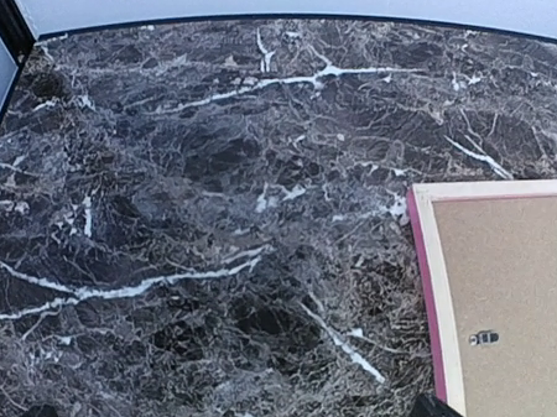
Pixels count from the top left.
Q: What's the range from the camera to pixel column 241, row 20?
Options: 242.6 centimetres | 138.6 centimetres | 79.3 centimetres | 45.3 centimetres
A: 45.3 centimetres
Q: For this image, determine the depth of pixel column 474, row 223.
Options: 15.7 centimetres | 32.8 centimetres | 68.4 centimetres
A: 32.8 centimetres
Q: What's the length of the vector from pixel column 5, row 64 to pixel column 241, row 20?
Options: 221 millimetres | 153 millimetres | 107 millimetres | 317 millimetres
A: 317 millimetres
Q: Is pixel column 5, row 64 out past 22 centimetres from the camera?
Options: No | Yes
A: Yes
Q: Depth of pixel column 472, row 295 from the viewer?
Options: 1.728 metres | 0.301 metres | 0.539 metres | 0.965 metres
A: 0.301 metres
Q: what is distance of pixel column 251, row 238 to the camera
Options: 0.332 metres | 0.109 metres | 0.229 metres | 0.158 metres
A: 0.332 metres
